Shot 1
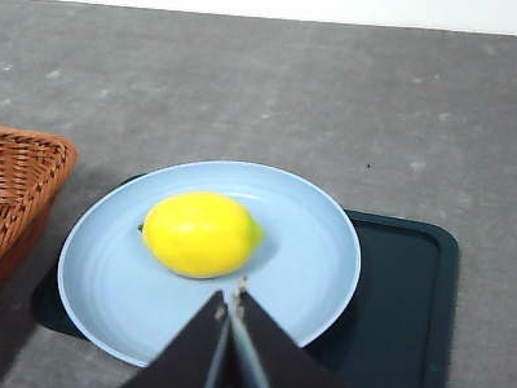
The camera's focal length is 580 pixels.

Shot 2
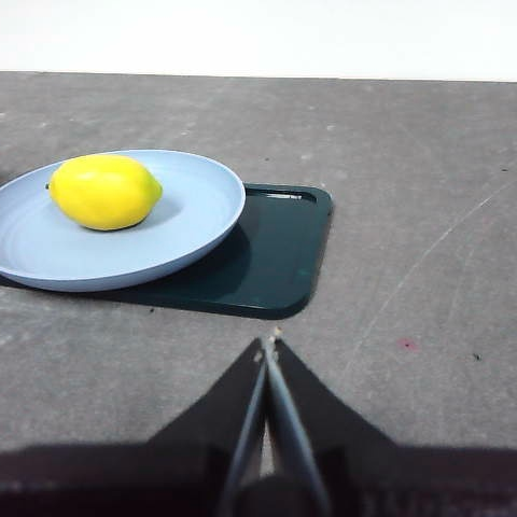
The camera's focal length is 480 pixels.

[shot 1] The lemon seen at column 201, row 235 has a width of 6.5 centimetres.
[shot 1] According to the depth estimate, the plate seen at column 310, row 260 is 39.7 centimetres from the camera.
